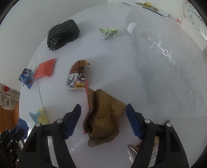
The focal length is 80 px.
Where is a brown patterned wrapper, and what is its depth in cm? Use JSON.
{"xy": [77, 77], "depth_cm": 13.4}
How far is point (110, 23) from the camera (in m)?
0.21
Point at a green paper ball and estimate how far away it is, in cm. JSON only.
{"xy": [109, 32], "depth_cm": 16.1}
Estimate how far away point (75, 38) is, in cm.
20.1
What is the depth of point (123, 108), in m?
0.12
